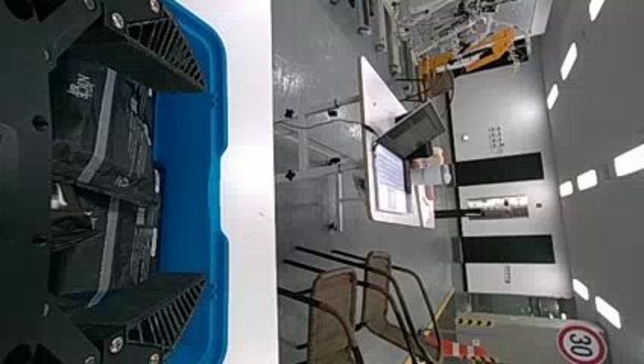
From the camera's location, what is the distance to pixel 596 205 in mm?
5628

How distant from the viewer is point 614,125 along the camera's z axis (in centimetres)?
462.6

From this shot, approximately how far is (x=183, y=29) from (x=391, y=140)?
0.968 m

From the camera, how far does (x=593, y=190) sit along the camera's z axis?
5654mm

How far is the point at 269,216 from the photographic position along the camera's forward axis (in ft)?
1.621

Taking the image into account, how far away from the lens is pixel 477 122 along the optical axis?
8.058m

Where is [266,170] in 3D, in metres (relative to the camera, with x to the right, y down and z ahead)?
(-0.092, -0.015, 0.502)

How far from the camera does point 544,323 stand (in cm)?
648.5

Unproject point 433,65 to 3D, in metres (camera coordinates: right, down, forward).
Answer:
(2.036, -2.196, 6.286)

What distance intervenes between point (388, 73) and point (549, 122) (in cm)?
528.3

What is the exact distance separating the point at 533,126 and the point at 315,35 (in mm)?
7007

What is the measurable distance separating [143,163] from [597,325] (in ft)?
27.701

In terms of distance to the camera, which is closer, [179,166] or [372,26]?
[179,166]

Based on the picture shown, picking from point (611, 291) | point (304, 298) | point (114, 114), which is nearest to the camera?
point (114, 114)

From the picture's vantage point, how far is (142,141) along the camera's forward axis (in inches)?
10.77

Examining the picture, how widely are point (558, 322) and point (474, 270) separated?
197.4 cm

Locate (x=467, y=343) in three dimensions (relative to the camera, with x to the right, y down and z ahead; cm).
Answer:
(295.5, 345.5, 691.8)

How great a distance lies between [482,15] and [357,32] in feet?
5.036

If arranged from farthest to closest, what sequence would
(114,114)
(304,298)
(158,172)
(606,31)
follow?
(606,31)
(304,298)
(158,172)
(114,114)

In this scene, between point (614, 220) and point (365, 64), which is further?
point (614, 220)

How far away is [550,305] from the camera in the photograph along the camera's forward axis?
7363 mm

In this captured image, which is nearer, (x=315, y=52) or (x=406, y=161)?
(x=406, y=161)

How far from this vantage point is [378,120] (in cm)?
126.7
